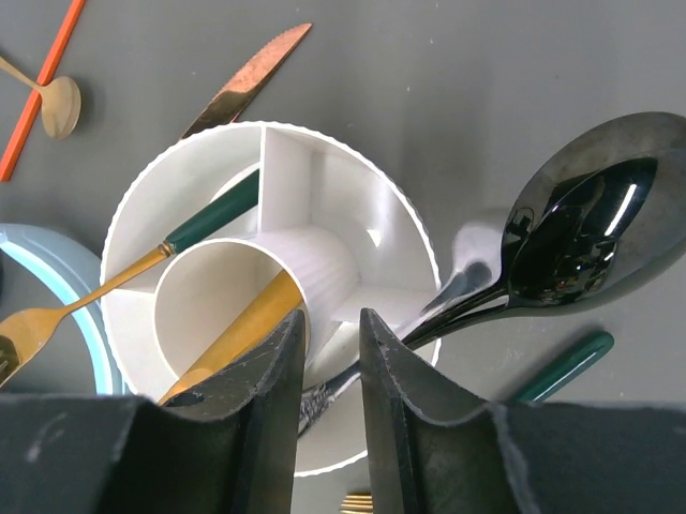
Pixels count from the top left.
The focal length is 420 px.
With 33 centimetres more along my pointing direction, would I still be short of the orange chopstick?
A) No B) Yes

A)

how far left-right is the orange chopstick relative to the hand
A) right by 22 centimetres B) left by 22 centimetres

B)

